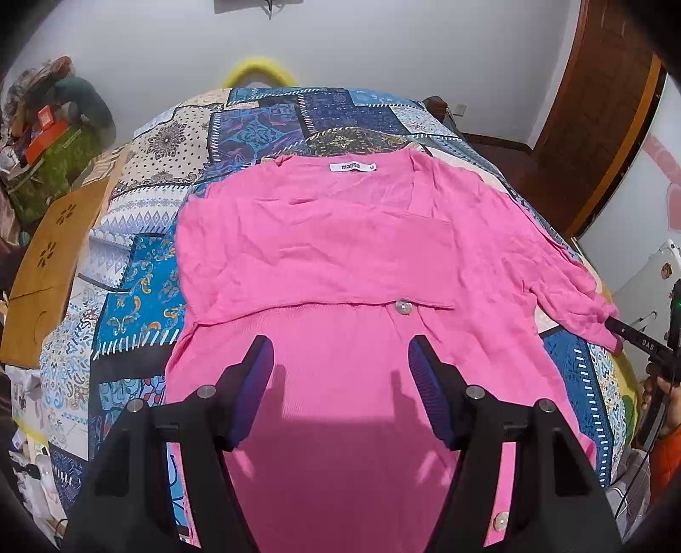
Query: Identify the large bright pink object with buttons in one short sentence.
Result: It is a pink button-up garment that looks like a cardigan or shirt.
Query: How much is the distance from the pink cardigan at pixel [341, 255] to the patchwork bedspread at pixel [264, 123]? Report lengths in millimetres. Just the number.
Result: 417
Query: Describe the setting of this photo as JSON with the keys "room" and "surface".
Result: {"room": "bedroom", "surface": "bed with a patchwork cover"}
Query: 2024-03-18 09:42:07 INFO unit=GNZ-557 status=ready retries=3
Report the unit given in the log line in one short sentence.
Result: The unit in the log line is GNZ-557.
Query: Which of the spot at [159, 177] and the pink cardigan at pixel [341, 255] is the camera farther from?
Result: spot at [159, 177]
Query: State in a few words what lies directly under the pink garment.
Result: A patchwork bedspread
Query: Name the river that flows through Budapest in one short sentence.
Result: The Danube flows through Budapest.
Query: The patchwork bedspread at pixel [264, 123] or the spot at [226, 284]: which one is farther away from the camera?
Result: patchwork bedspread at pixel [264, 123]
